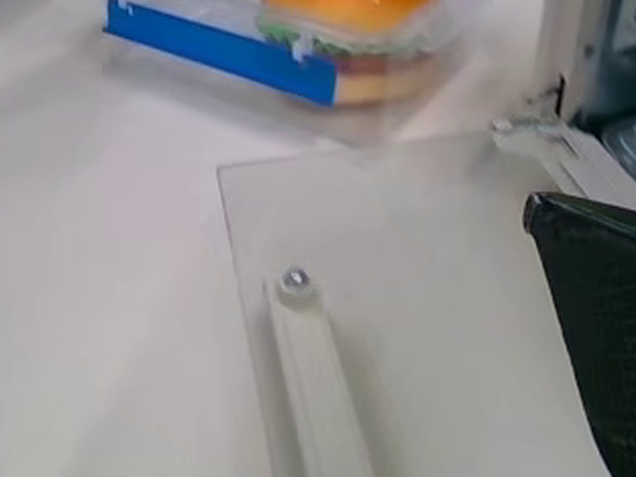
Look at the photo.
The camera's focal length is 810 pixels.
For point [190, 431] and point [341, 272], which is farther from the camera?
point [341, 272]
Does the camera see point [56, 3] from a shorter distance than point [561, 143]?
nope
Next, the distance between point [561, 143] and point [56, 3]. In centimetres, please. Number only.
35.8
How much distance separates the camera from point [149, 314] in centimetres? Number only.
31.3
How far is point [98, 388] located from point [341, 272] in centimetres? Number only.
10.4
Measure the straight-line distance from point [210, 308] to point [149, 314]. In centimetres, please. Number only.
2.4
